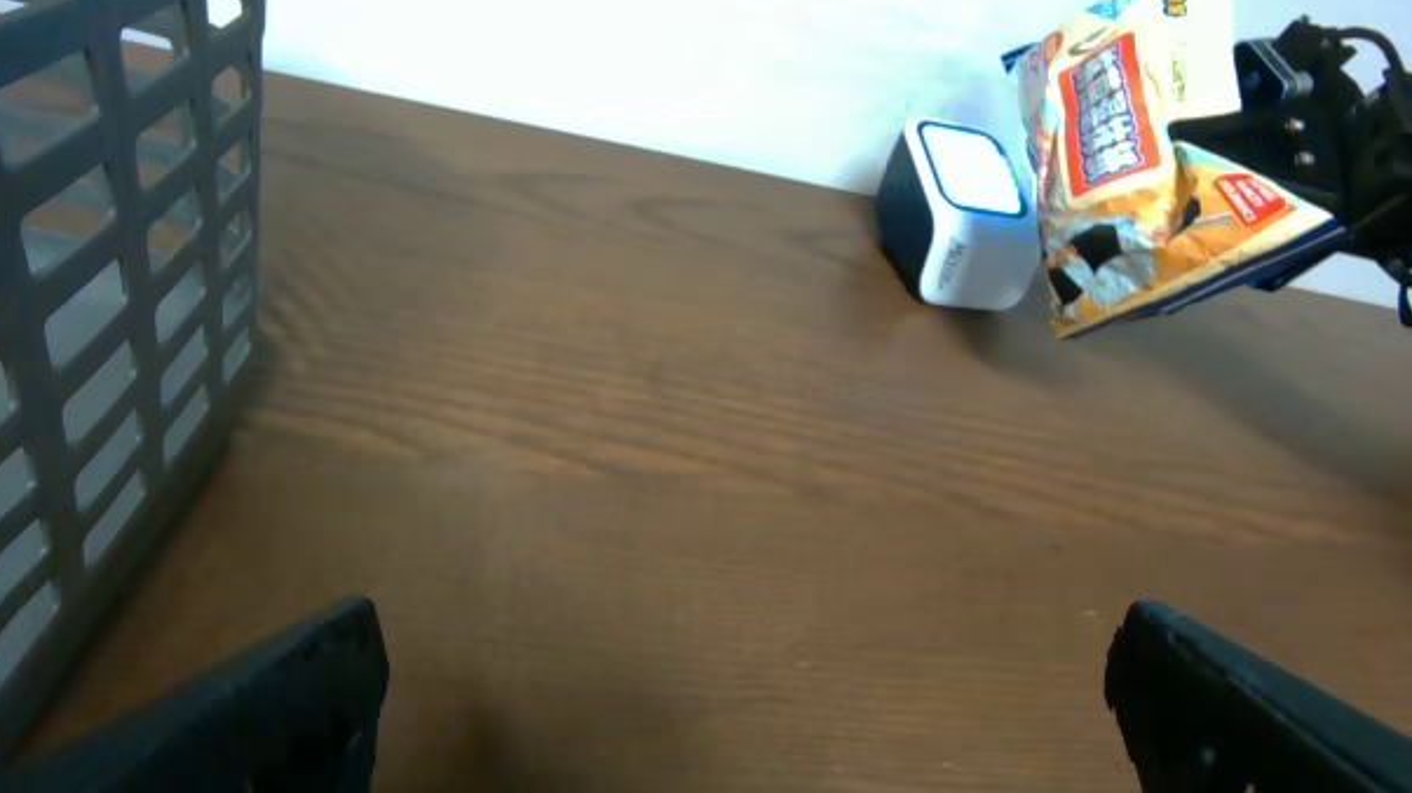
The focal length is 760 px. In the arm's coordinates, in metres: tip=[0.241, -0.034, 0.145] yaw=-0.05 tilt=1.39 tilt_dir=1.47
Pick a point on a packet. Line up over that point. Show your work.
Packet: pixel (1166, 226)
Going straight down, the gripper lands: below the picture
Error right in the picture ≈ 0.217 m
Error up in the picture ≈ 0.279 m
Picture right, in the arm's axes = (cos(yaw), sin(yaw)) = (cos(-0.05), sin(-0.05)) = (0.999, -0.050)
Picture up, in the arm's axes = (-sin(yaw), cos(yaw)) = (0.050, 0.999)
Move = error right · picture right + error up · picture up = 0.217 · (0.999, -0.050) + 0.279 · (0.050, 0.999) = (0.231, 0.268) m
New position = tip + move = (0.241, -0.034) + (0.231, 0.268) = (0.472, 0.234) m
Length of the move = √(0.231² + 0.268²) = 0.354 m
Lined up before moving (within 0.02 m)? 0.354 ≥ 0.02, so no
